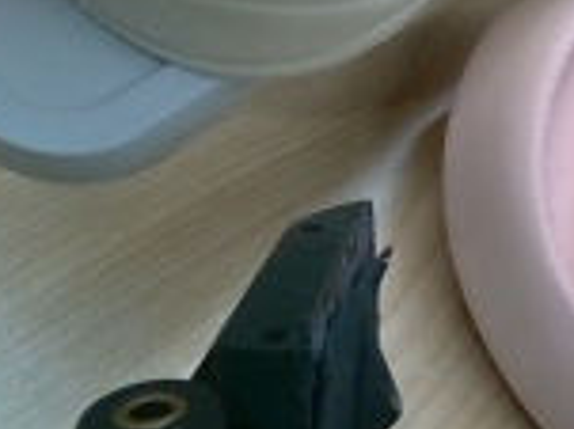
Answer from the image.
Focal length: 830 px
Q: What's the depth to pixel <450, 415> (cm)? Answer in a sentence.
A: Pixel <450, 415> sits 17.0 centimetres from the camera.
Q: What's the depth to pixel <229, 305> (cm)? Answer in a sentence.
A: Pixel <229, 305> sits 17.1 centimetres from the camera.
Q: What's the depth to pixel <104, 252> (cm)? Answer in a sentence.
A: Pixel <104, 252> sits 17.1 centimetres from the camera.
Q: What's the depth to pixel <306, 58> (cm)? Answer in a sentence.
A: Pixel <306, 58> sits 16.7 centimetres from the camera.
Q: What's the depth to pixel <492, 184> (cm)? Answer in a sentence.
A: Pixel <492, 184> sits 15.7 centimetres from the camera.
